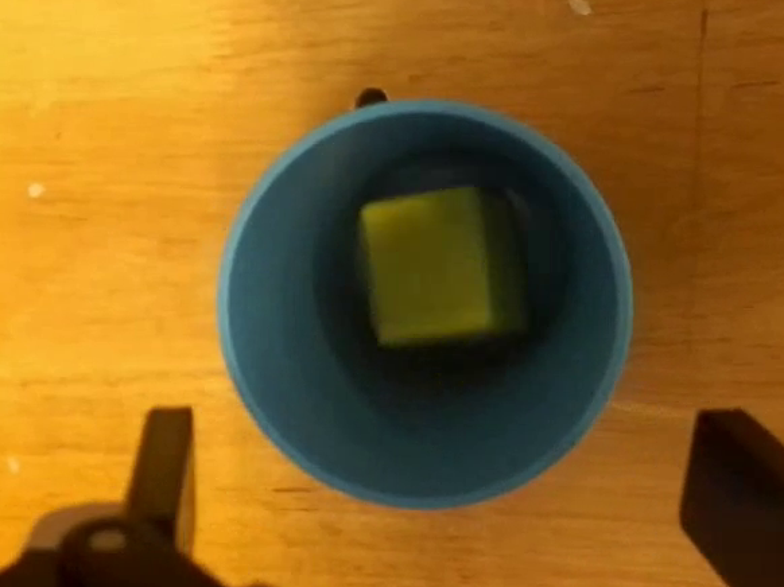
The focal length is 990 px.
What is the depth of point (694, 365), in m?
0.247
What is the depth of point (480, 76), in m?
0.246
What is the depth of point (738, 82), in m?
0.230
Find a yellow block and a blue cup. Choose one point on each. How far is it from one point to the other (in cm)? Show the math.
Yellow block: pixel (431, 269), depth: about 23.2 cm
Blue cup: pixel (270, 330), depth: about 20.4 cm
Gap across the image: about 4.1 cm
Depth gap = 23.2 - 20.4 = 2.8 cm
Straight-line distance = sqrt(gap across the image^2 + depth gap^2) = sqrt(4.1^2 + 2.8^2) = 5.0 cm
